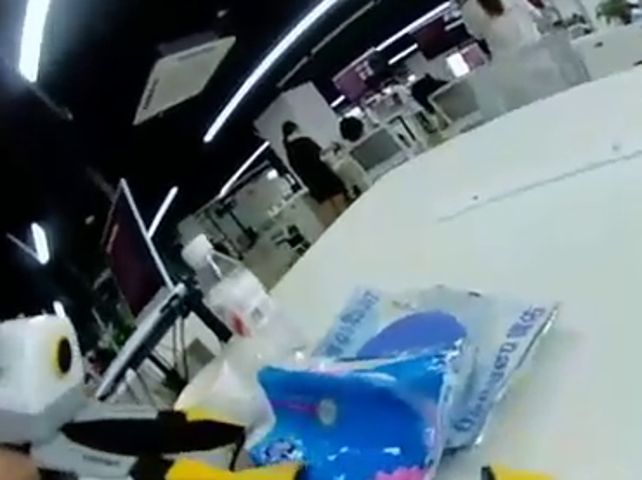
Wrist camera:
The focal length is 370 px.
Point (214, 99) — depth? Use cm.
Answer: Roughly 459 centimeters from the viewpoint.
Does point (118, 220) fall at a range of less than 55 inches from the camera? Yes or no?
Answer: Yes.
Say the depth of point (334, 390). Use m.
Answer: I'd say 0.20 meters.
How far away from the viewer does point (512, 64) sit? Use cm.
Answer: Close to 107 centimeters.
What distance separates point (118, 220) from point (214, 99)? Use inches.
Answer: Around 175 inches.
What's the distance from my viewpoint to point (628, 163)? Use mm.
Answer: That's 266 millimeters.
